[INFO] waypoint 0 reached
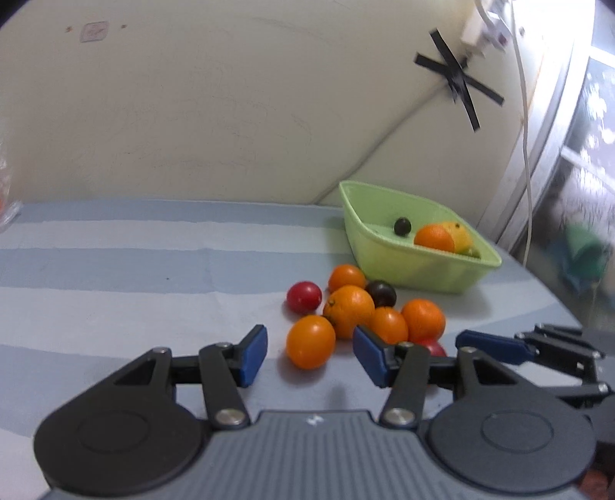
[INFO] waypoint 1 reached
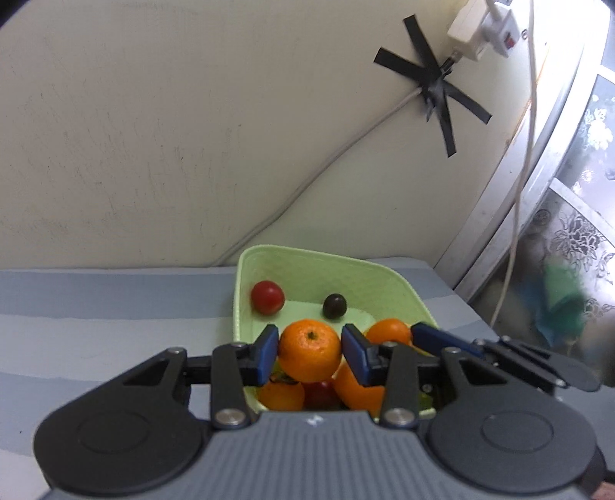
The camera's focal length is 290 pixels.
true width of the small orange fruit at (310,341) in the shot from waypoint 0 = 1.3 inches.
